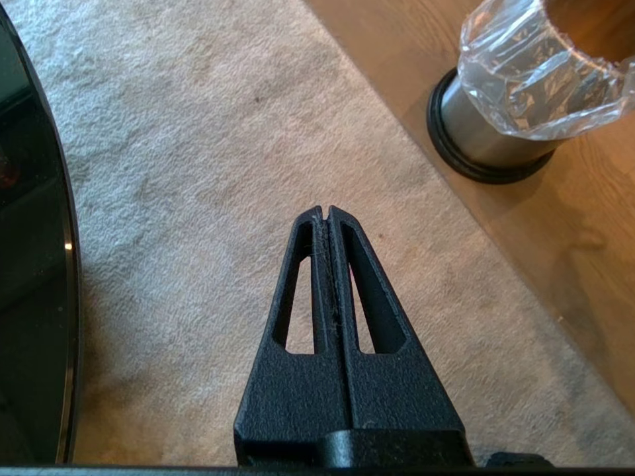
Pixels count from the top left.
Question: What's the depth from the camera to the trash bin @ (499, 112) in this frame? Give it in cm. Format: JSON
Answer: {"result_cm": 50.4}

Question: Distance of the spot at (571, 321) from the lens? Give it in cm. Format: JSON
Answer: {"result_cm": 73.5}

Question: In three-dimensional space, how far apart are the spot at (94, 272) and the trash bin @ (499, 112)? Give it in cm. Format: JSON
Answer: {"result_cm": 62.1}

